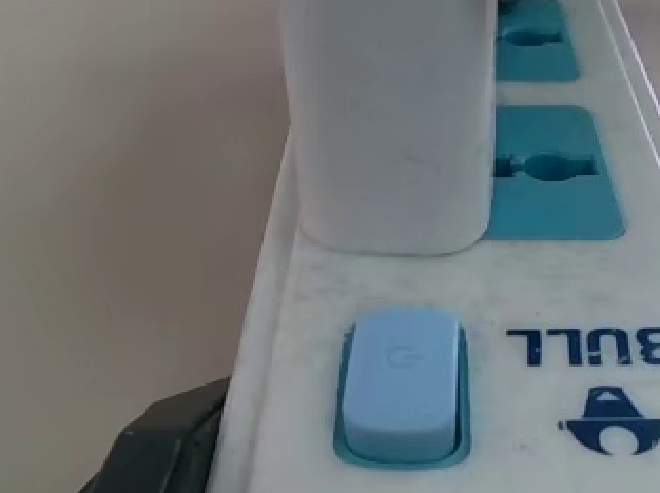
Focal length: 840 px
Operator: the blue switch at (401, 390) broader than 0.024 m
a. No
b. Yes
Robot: a
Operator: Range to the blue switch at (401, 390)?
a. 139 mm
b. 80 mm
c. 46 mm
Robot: b
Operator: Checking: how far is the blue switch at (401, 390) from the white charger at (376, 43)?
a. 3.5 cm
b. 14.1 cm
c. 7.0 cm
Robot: a
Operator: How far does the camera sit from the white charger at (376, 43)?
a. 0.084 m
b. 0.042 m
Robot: a
